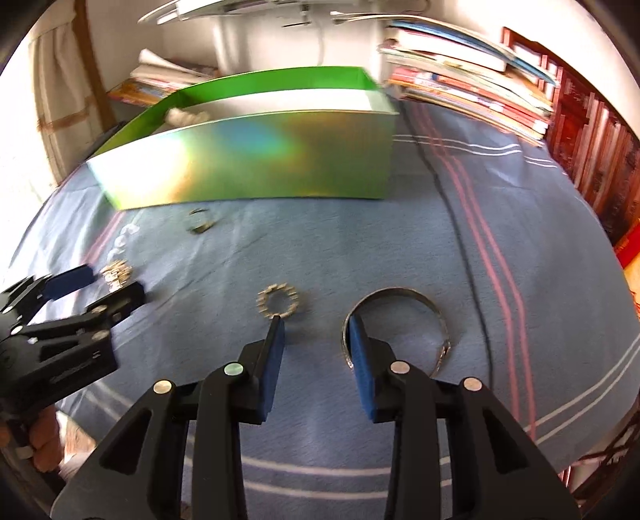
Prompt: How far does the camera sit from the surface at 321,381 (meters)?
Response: I'd estimate 0.112 metres.

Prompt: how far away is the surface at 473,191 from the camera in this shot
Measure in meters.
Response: Looks like 0.192 metres.

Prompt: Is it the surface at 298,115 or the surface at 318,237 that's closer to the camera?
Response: Looks like the surface at 298,115.

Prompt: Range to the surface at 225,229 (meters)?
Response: Somewhere near 0.177 metres.

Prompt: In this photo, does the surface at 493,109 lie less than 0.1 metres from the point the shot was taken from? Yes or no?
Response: No

